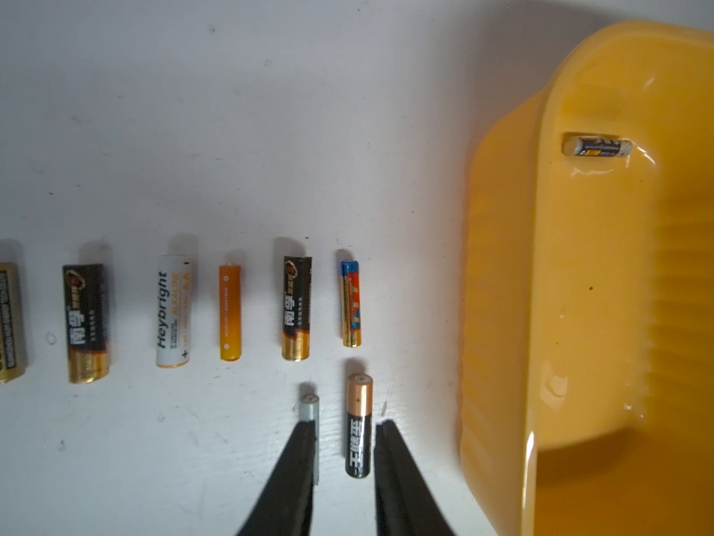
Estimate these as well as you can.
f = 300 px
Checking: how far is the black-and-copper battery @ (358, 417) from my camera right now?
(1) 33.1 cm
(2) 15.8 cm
(2)
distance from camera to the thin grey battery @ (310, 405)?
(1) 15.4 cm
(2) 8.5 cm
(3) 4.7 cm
(1)
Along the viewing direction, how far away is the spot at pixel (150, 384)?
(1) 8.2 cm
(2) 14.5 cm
(2)
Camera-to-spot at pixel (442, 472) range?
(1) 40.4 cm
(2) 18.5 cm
(2)
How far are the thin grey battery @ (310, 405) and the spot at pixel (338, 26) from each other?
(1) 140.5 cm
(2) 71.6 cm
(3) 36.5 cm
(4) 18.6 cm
(4)
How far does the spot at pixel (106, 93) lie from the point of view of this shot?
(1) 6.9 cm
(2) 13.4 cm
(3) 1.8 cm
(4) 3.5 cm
(2)
